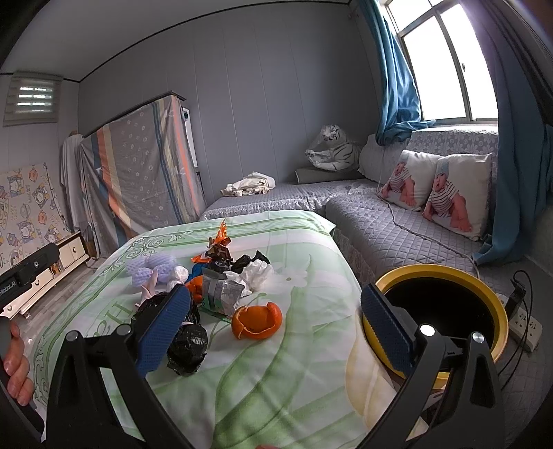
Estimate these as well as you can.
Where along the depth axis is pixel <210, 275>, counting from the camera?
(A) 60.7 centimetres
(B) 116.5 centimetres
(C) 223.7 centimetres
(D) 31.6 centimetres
D
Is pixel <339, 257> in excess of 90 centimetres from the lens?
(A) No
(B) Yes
A
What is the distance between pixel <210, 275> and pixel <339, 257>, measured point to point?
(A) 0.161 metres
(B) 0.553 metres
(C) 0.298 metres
C
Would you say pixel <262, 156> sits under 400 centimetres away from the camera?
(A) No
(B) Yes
B
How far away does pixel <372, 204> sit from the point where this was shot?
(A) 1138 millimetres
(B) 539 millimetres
A
